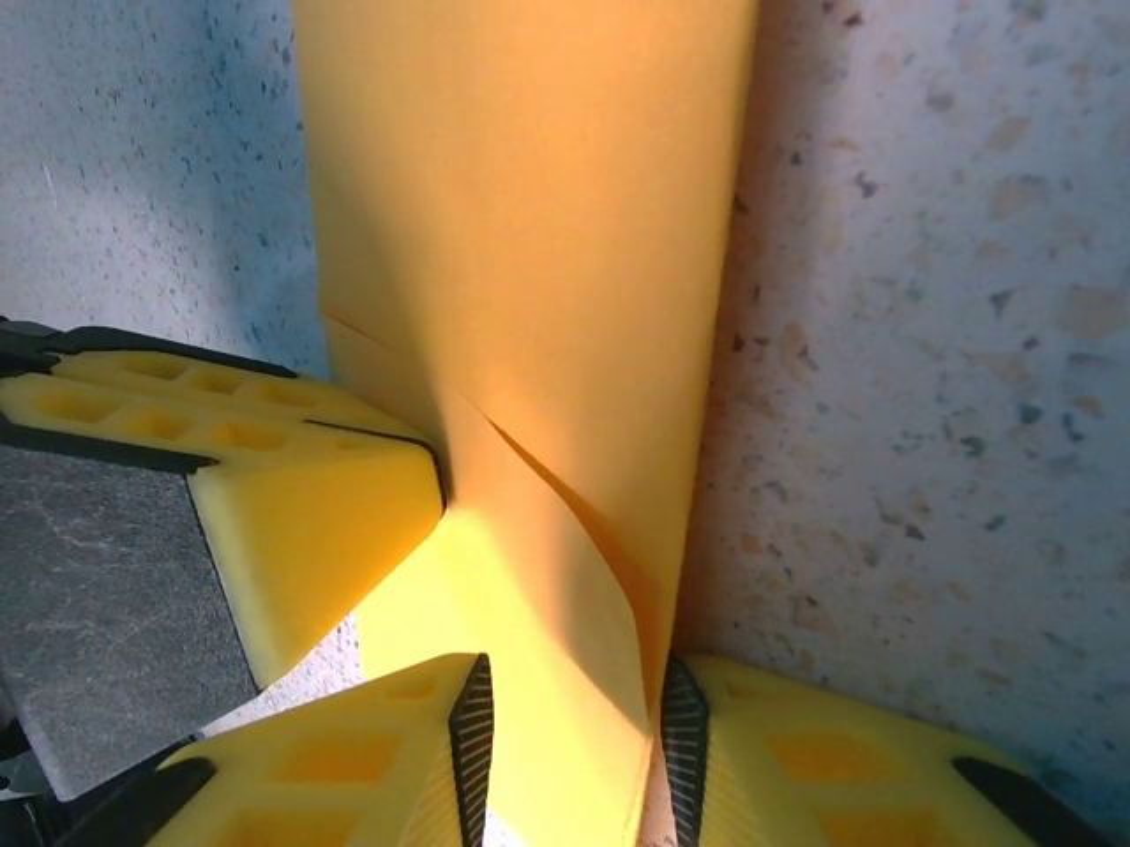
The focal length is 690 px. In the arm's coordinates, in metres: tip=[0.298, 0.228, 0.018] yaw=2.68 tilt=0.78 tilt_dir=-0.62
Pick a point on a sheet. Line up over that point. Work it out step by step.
Sheet: pixel (532, 265)
Going straight down, the gripper lands at: (618, 658)
Error right in the picture ≈ -0.016 m
Error up in the picture ≈ 0.054 m
Picture right, in the arm's axes = (cos(yaw), sin(yaw)) = (cos(2.68), sin(2.68)) = (-0.895, 0.445)
Picture up, in the arm's axes = (-sin(yaw), cos(yaw)) = (-0.445, -0.895)
Move = error right × picture right + error up × picture up = -0.016 × (-0.895, 0.445) + 0.054 × (-0.445, -0.895) = (-0.010, -0.055) m
New position = tip + move = (0.298, 0.228) + (-0.010, -0.055) = (0.288, 0.173) m
Length of the move = √((-0.010)² + (-0.055)²) = 0.056 m
Lined up already (within 0.02 m)? 0.056 ≥ 0.02, so no
